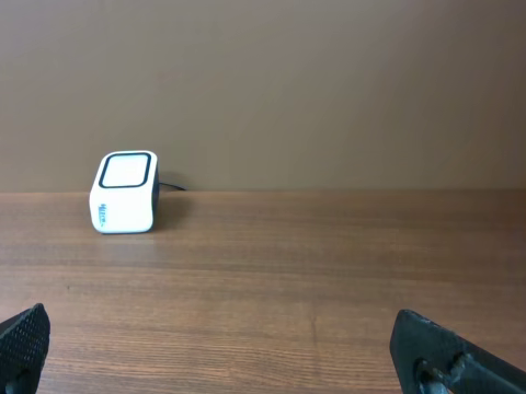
After going 60 centimeters forward, am I still short of the white barcode scanner?
1) Yes
2) No
Answer:
2)
How far left or right should I steer the arm to line up with the white barcode scanner?
1) left by 14.0 centimeters
2) right by 14.0 centimeters
Answer:
1)
